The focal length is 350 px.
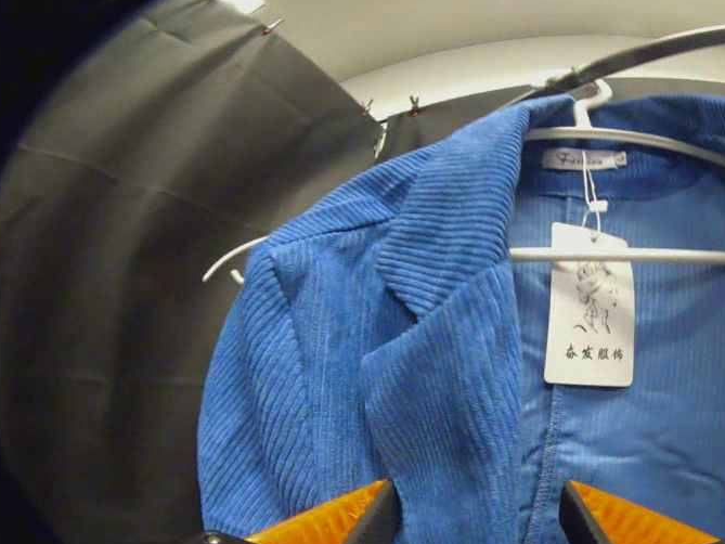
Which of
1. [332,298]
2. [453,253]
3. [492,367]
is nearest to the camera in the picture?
[492,367]

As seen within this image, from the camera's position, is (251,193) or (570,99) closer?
(570,99)

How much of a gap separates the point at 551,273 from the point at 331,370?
4.75 inches

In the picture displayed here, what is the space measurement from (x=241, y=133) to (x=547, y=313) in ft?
2.72

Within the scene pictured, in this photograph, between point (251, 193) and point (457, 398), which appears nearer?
point (457, 398)

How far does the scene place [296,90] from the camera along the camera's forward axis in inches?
34.71

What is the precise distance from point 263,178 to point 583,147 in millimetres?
766

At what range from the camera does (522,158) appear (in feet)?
0.60

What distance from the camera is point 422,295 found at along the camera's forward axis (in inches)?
5.40

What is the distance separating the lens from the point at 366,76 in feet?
8.24

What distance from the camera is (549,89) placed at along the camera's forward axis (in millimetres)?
209

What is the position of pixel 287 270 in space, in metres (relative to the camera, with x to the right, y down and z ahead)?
(-0.040, -0.002, 0.181)

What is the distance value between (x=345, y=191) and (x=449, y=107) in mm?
1038

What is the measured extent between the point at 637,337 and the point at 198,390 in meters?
0.71

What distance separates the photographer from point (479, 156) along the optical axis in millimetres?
146

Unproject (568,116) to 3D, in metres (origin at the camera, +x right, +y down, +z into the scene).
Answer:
(0.119, -0.123, 0.177)

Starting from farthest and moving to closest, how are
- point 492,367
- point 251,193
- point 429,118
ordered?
point 429,118, point 251,193, point 492,367

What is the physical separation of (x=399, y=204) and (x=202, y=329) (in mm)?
593

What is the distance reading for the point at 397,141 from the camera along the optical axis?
112.6 centimetres

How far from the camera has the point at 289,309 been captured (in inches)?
6.80

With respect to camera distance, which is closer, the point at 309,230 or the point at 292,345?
the point at 292,345

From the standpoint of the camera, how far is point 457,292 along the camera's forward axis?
123 mm

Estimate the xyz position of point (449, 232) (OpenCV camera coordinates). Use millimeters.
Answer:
(35, -19, 141)
